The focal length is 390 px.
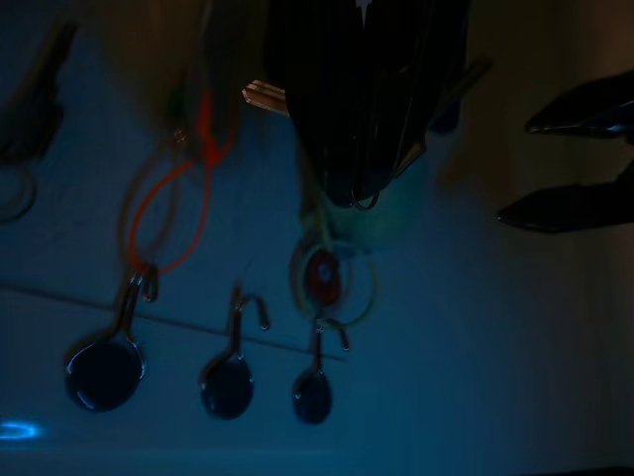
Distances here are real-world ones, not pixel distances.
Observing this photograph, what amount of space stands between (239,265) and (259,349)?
39mm

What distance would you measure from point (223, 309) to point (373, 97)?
116 millimetres

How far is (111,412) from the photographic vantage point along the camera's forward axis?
134 mm

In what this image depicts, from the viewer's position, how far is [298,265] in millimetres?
194

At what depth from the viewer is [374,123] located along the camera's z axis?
0.265ft

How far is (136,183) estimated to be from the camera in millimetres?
142

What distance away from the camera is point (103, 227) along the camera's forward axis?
13.5 cm

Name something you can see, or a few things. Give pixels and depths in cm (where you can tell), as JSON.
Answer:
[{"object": "ring", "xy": [366, 194]}, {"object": "bare hook", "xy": [237, 332], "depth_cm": 16.9}]

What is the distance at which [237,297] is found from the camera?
170 mm

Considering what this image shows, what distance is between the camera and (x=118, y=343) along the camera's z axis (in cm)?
13.6

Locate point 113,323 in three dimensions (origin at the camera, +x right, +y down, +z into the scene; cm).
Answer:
(-7.1, 2.7, 13.6)

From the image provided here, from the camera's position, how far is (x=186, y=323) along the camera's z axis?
6.03 inches

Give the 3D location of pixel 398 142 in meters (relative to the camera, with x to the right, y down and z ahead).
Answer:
(0.017, -0.022, 0.084)
